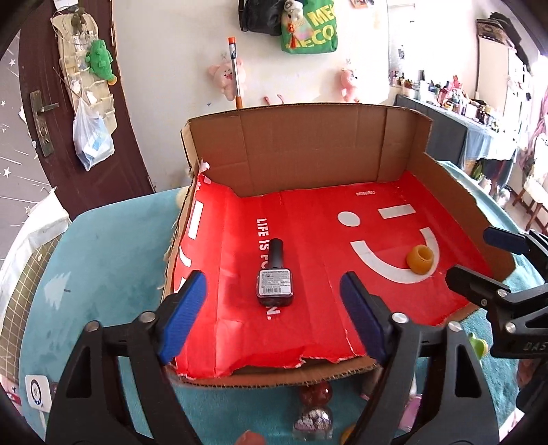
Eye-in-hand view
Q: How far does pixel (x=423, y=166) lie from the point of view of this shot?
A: about 10.9 inches
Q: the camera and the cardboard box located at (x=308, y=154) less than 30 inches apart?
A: yep
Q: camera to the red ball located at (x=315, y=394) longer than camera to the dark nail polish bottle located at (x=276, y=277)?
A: nope
